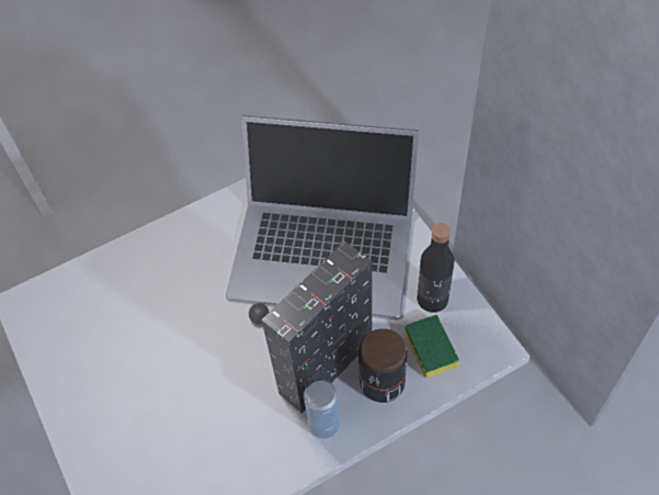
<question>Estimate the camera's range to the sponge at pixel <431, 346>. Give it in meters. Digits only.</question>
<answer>1.48</answer>
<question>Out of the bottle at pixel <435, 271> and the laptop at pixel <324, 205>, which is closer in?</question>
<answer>bottle</answer>
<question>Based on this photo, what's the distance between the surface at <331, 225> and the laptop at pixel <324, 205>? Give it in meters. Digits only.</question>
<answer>0.04</answer>
